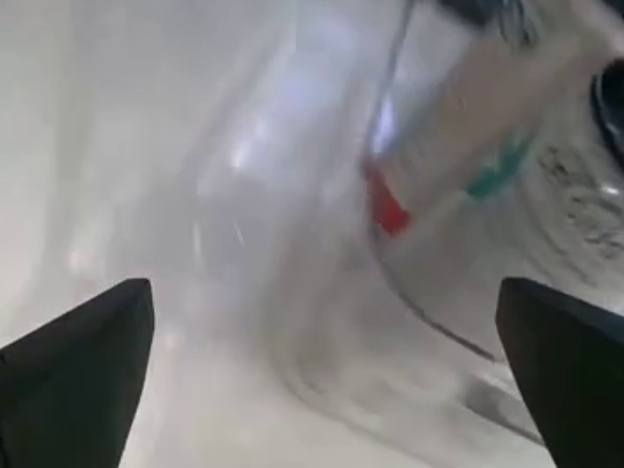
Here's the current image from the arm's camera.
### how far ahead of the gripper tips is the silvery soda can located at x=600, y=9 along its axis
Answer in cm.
roughly 6.7 centimeters

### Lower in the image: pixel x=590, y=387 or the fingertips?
pixel x=590, y=387

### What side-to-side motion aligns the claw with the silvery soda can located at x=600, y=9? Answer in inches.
right 3.0 inches

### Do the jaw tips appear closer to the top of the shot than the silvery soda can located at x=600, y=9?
no

